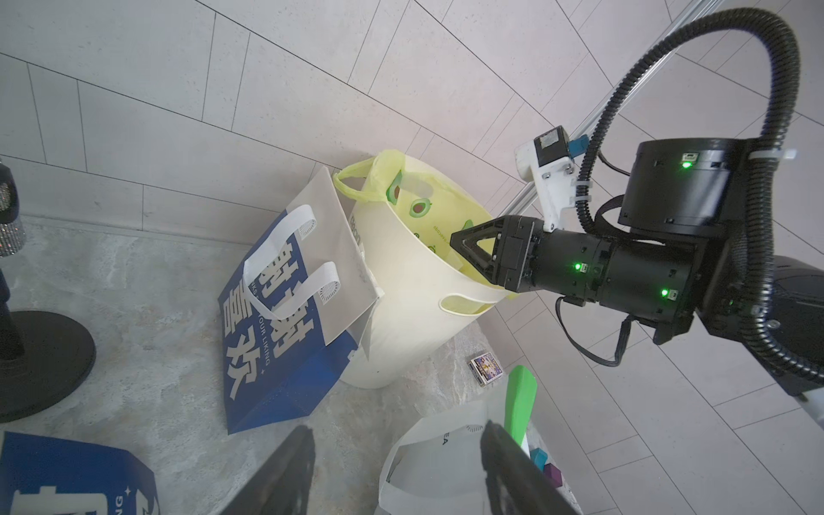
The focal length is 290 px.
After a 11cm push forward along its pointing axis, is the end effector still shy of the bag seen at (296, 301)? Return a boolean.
true
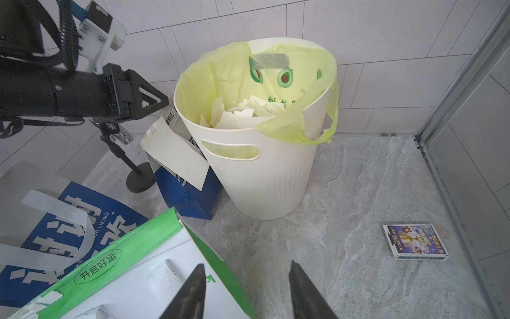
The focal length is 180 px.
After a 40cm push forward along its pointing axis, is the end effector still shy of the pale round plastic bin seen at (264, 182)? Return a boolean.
false
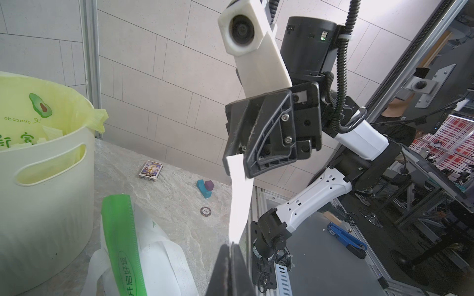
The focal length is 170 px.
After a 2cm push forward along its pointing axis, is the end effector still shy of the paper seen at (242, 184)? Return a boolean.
true
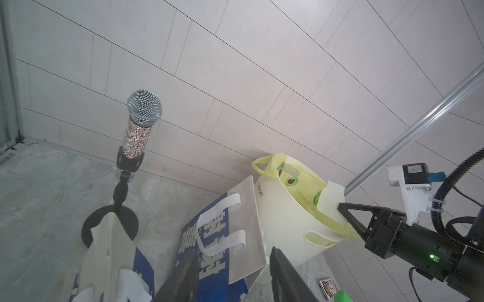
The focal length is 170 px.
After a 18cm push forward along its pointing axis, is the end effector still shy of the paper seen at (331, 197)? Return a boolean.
true
